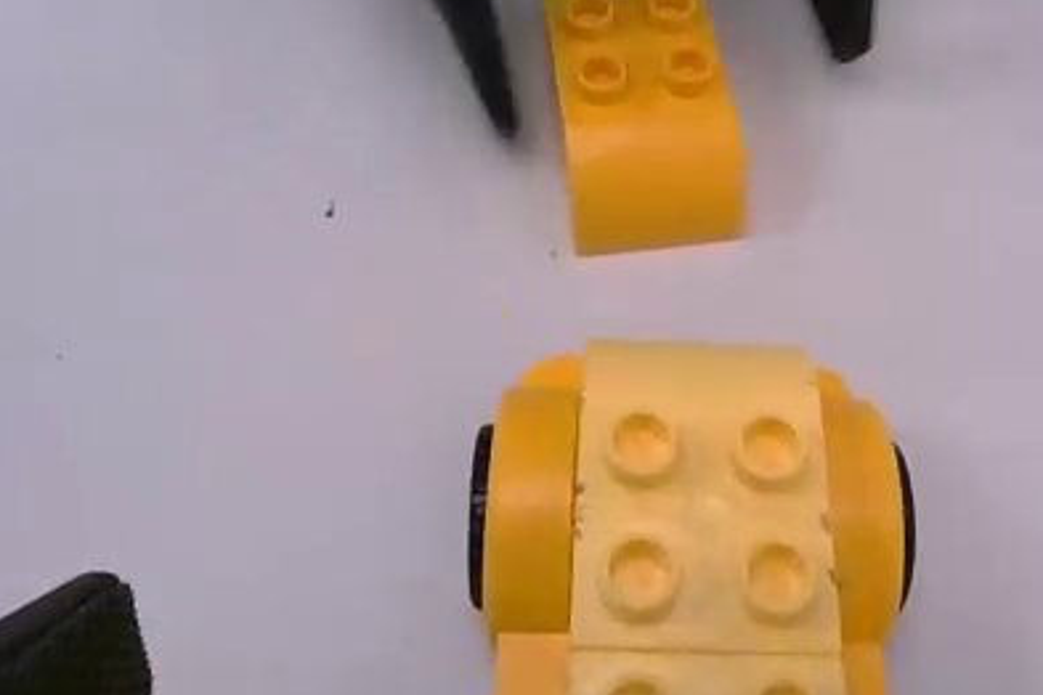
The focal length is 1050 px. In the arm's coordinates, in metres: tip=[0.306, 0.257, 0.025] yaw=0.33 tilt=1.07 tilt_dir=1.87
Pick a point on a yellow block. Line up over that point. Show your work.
Yellow block: at (656, 152)
Where the gripper would land: (627, 691)
Gap right in the image ~ 0.006 m
Gap up in the image ~ 0.094 m
Image right, in the arm's axes = (cos(yaw), sin(yaw)) = (cos(0.33), sin(0.33)) = (0.946, 0.324)
Image up, in the arm's axes = (-sin(yaw), cos(yaw)) = (-0.324, 0.946)
Move = gap right * image right + gap up * image up = 0.006 * (0.946, 0.324) + 0.094 * (-0.324, 0.946) = (-0.025, 0.091) m
New position = tip + move = (0.306, 0.257) + (-0.025, 0.091) = (0.281, 0.348) m
Distance to move = sqrt((-0.025)**2 + 0.091**2) = 0.094 m
Lined up already (within 0.02 m)? 0.094 >= 0.02, so no
